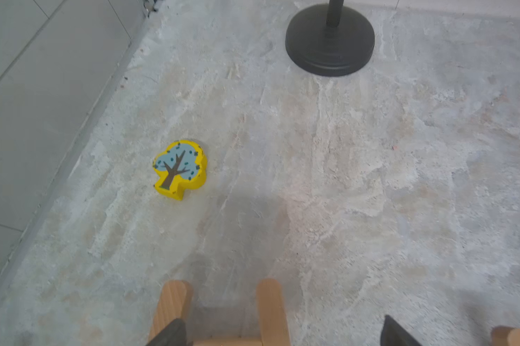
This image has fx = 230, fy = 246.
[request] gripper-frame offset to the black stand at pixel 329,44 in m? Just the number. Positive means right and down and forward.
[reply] (+0.057, -0.110, +0.275)
